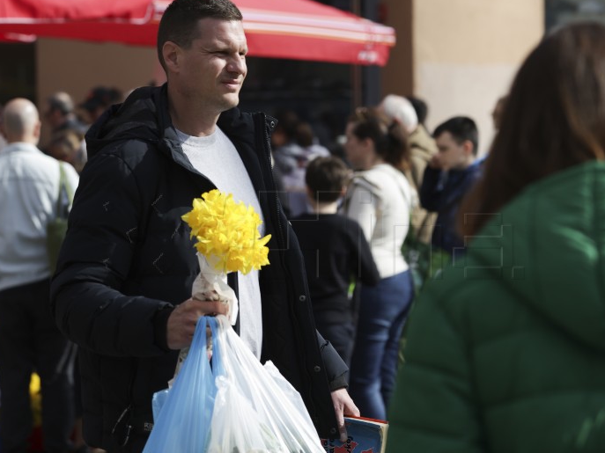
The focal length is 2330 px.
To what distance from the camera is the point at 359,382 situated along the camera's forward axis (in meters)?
14.2

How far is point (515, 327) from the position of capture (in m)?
3.71

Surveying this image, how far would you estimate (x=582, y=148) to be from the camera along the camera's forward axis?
379 cm

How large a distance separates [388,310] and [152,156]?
25.6ft

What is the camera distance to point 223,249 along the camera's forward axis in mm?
5790

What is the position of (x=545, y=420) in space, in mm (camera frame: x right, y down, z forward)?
(383, 307, 3675)

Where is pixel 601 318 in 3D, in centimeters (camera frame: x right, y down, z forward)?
(45, 14, 355)

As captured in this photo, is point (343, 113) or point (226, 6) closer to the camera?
point (226, 6)

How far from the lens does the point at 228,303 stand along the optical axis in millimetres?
5840

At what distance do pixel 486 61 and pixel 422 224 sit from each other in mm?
9271

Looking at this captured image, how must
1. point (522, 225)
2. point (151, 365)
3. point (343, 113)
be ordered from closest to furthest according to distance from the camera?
point (522, 225)
point (151, 365)
point (343, 113)

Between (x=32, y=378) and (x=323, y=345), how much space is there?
765cm

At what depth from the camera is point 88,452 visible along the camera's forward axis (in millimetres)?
14556

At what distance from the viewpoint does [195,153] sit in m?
6.73

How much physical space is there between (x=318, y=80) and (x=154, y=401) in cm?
1979

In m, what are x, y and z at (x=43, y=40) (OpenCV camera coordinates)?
(-3.03, -2.18, 27.35)

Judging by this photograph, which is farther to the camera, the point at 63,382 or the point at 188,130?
the point at 63,382

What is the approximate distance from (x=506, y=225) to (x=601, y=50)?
1.22 ft

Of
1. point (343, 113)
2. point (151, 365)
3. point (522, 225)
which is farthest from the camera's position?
point (343, 113)

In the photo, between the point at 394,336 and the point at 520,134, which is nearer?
the point at 520,134

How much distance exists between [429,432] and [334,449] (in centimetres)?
323

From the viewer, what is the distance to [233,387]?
5.78 meters

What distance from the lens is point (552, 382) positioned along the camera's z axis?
3687 millimetres
